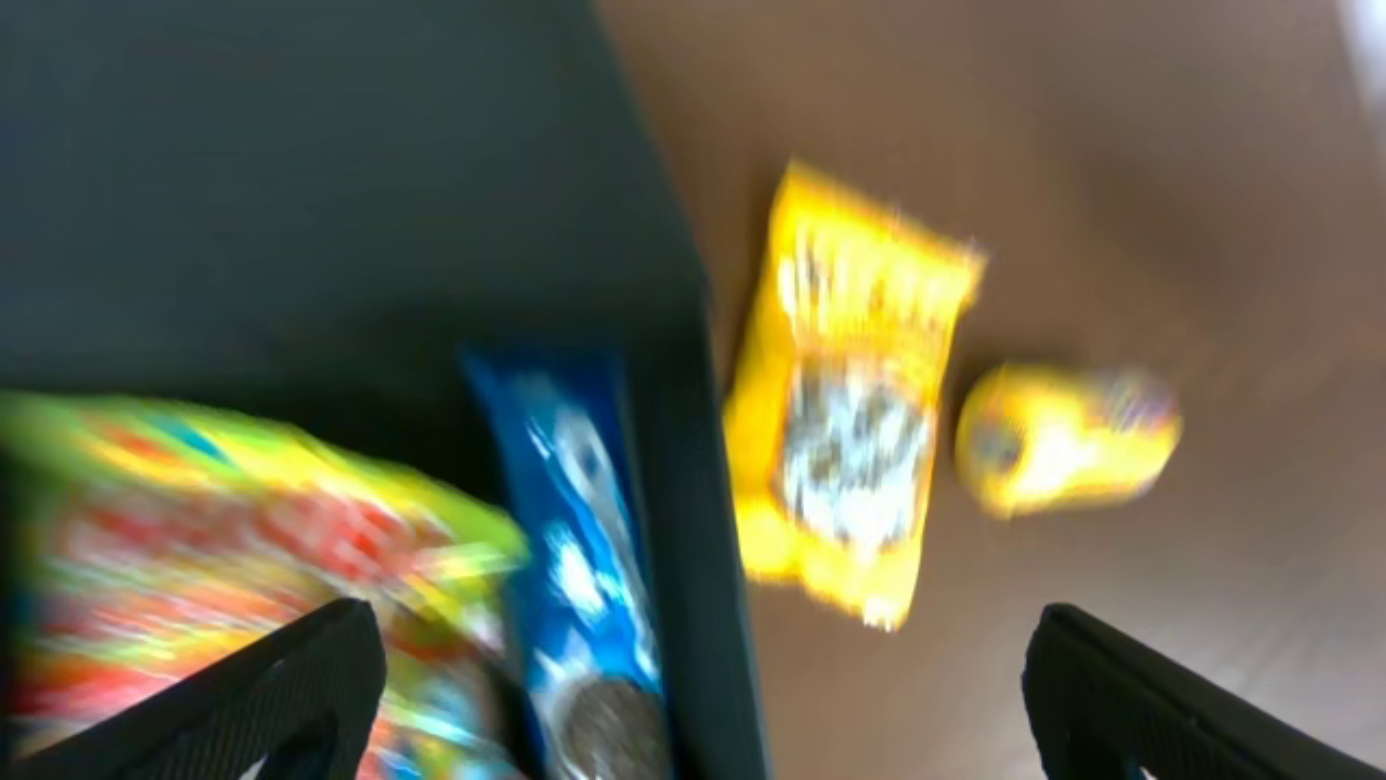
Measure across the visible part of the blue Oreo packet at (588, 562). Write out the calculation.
True span ~ 4.0 cm
Opposite edges: (514, 572), (637, 556)
Span in pixels = sqrt((637 - 514)**2 + (572 - 556)**2) = 124 px
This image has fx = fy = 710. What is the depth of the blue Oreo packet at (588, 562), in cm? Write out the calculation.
Depth = focal length * true span / span in pixels = 710 * 4.0 / 124 = 22.9 cm
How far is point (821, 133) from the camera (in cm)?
34.8
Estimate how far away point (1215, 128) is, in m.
0.50
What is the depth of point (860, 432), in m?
0.30
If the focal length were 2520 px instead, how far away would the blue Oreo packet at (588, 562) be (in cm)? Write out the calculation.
Depth = focal length * true span / span in pixels = 2520 * 4.0 / 124 = 81.3 cm
